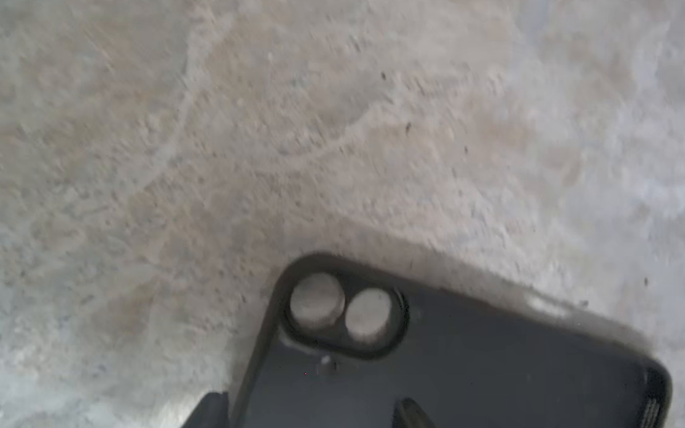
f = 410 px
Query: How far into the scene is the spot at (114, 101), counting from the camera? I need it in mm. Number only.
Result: 100
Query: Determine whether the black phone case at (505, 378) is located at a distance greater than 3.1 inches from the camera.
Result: yes
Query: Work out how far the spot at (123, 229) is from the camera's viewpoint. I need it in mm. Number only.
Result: 105
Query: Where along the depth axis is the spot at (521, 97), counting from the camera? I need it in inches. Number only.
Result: 5.4
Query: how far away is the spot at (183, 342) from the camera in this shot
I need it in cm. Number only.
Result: 11.5
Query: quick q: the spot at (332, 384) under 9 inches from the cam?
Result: yes
